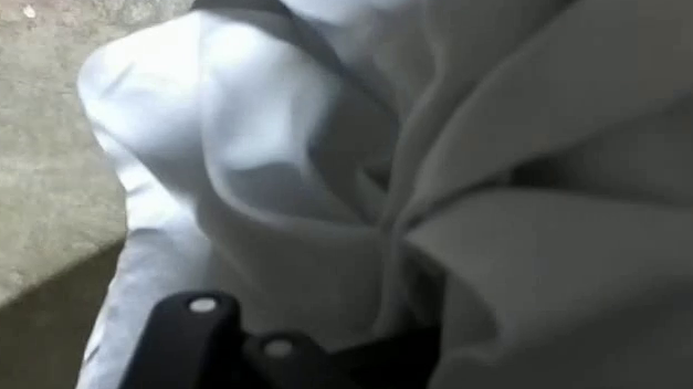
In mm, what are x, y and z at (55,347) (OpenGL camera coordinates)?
(-341, -180, -969)

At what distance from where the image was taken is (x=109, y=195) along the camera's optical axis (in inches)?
35.29

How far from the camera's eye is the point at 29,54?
2.692 feet

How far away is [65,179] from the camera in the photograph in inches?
34.74

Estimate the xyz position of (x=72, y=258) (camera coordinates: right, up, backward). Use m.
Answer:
(-0.307, -0.071, -0.923)

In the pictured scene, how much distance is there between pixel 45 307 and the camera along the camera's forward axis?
945mm

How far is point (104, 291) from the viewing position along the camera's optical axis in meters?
0.945

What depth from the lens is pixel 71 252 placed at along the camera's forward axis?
0.920 m

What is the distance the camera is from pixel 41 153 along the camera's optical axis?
2.841 ft

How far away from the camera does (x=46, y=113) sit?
2.785ft

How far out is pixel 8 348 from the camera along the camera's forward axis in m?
0.959
